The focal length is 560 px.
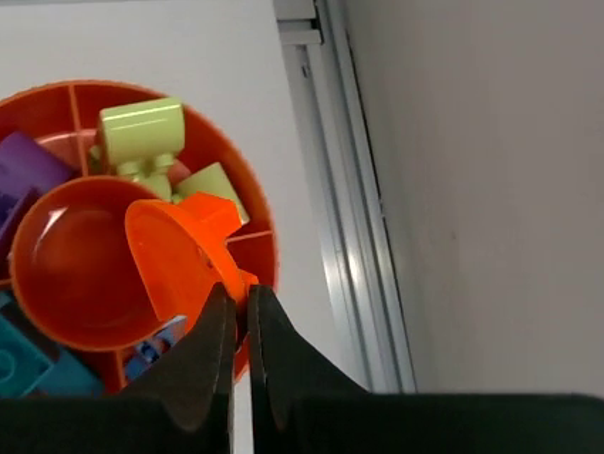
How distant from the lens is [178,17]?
0.330m

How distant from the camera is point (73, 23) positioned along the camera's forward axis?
0.305 meters

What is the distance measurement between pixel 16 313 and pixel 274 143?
0.615 feet

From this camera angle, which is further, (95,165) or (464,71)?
(464,71)

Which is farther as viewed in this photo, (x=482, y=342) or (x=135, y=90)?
(x=482, y=342)

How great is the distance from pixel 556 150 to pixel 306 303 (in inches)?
6.44

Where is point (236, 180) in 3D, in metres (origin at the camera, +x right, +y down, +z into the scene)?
(-0.030, -0.022, 0.255)

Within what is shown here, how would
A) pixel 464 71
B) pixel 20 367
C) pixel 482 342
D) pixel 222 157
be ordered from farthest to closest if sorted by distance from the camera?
pixel 482 342, pixel 464 71, pixel 222 157, pixel 20 367

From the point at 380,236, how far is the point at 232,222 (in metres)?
0.263

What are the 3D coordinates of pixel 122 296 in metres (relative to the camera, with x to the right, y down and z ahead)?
(-0.069, 0.027, 0.211)

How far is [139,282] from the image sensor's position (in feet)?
0.701

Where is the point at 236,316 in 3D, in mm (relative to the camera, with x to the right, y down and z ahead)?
(-14, 18, 116)

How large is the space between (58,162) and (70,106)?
0.034 meters

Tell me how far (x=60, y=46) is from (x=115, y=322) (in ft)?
0.594

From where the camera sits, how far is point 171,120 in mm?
219

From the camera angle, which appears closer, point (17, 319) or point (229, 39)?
point (17, 319)

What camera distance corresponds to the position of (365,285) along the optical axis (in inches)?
15.28

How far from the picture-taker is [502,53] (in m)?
0.286

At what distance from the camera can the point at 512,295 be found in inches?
12.26

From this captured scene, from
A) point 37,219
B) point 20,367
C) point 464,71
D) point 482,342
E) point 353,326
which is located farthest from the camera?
point 353,326

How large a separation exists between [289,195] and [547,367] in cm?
17.0

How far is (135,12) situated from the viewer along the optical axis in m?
0.321

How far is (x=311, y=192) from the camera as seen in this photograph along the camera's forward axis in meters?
0.372
